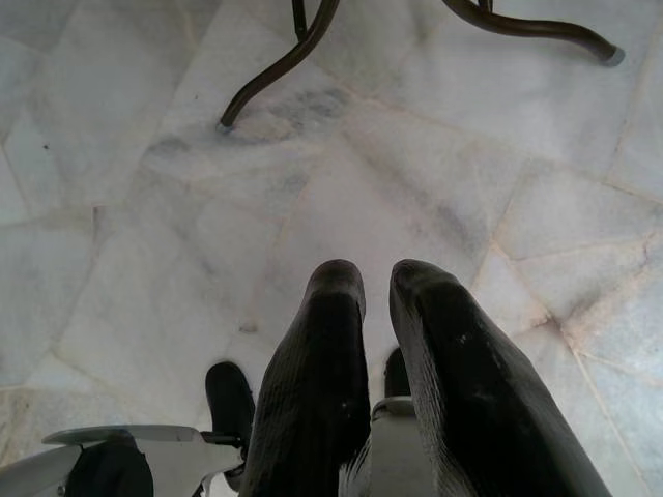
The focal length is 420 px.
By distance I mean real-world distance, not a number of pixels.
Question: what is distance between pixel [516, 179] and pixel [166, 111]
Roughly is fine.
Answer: 66 centimetres

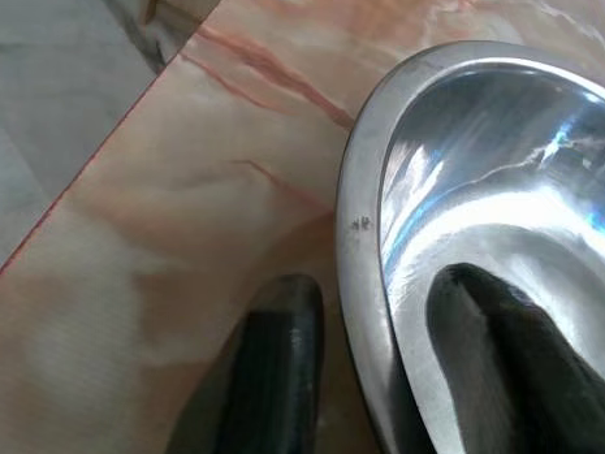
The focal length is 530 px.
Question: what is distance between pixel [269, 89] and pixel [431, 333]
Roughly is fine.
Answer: 9 centimetres

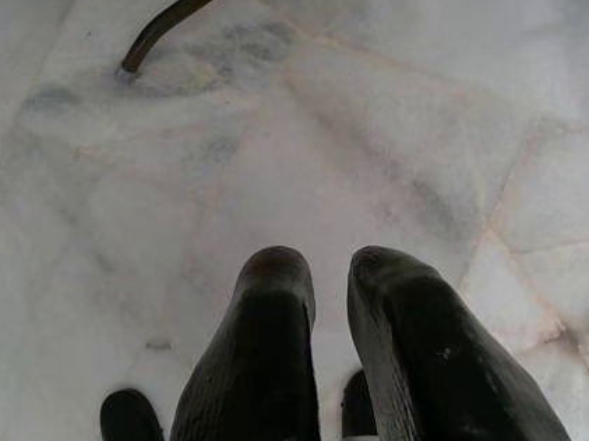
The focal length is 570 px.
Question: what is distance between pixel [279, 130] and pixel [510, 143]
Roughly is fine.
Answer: 28 centimetres

